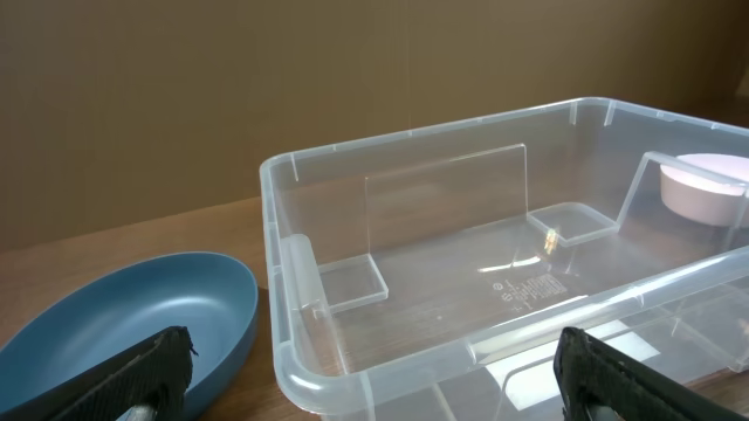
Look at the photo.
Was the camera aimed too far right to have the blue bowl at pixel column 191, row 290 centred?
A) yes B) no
A) yes
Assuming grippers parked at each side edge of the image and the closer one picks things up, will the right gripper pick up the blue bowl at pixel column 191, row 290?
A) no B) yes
A) no
